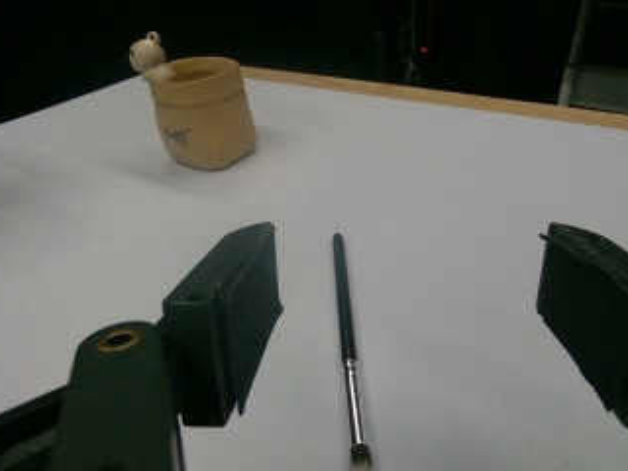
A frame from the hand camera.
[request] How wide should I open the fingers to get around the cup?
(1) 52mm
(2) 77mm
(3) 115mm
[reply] 2
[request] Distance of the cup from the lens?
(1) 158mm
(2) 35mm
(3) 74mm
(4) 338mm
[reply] 4
